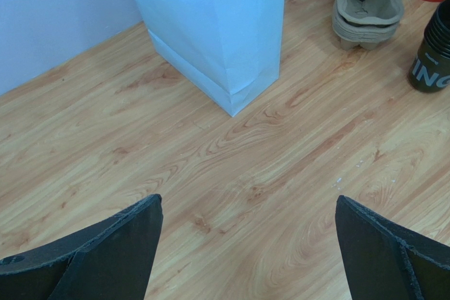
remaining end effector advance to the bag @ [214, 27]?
around 272 mm

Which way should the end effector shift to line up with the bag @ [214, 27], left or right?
left

